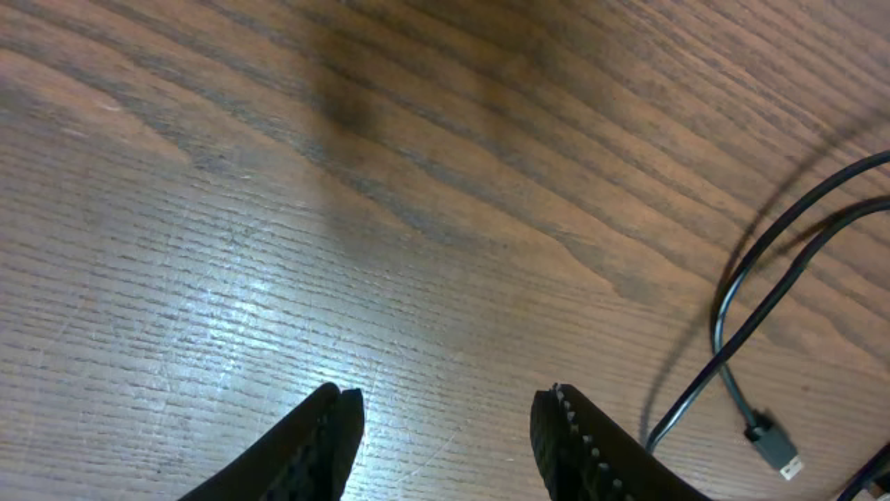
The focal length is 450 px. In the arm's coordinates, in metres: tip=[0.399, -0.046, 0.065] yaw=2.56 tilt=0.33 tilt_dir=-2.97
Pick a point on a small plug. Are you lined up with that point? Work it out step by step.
Small plug: pixel (768, 437)
Where the gripper would land: (396, 296)
Error right in the image: about 0.187 m
Error up in the image: about -0.088 m
Image right, in the arm's axes = (cos(yaw), sin(yaw)) = (cos(2.56), sin(2.56)) = (-0.836, 0.549)
Image up, in the arm's axes = (-sin(yaw), cos(yaw)) = (-0.549, -0.836)
Move = error right * image right + error up * image up = 0.187 * (-0.836, 0.549) + (-0.088) * (-0.549, -0.836) = (-0.108, 0.176) m
Goal = tip + move = (0.399, -0.046) + (-0.108, 0.176) = (0.291, 0.130) m
Distance to move = sqrt((-0.108)^2 + 0.176^2) = 0.206 m
Lined up (within 0.02 m)? 0.206 >= 0.02, so no
